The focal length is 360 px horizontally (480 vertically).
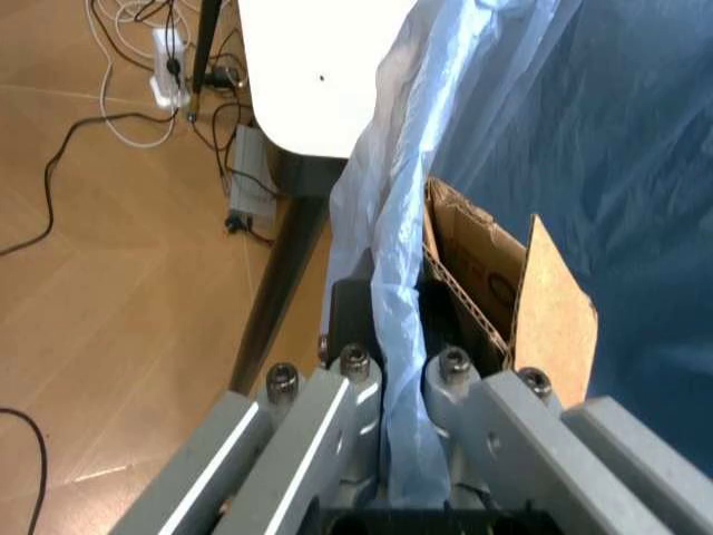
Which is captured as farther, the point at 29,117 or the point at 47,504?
the point at 29,117

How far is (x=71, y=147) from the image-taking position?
94.1 centimetres

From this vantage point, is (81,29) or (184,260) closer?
(184,260)

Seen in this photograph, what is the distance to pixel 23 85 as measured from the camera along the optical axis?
3.130 feet

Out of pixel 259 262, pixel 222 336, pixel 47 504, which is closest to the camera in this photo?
pixel 47 504

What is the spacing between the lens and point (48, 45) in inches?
40.33

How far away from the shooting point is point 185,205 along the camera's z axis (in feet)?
3.314

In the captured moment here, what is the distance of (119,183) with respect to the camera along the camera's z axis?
37.68 inches

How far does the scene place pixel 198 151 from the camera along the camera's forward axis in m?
1.093

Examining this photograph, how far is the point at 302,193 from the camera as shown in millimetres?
256

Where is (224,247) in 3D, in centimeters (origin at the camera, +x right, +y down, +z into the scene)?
(-36.9, -4.5, 101.0)

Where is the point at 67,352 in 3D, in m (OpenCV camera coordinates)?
(-0.625, 0.135, 0.772)

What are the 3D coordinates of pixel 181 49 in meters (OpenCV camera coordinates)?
(-0.497, -0.468, 1.015)

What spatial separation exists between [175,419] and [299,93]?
779 mm

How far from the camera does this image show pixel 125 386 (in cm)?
79.1

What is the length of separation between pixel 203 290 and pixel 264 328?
1.714ft

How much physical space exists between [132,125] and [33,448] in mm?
667

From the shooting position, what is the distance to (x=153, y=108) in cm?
108.4

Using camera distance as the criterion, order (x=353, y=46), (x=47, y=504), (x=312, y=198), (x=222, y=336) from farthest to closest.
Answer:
(x=222, y=336) > (x=47, y=504) > (x=312, y=198) > (x=353, y=46)

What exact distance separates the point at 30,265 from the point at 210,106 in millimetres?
596

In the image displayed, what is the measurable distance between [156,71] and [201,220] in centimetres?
36.8

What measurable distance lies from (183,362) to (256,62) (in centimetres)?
78.1

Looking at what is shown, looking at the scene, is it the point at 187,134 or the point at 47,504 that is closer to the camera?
the point at 47,504
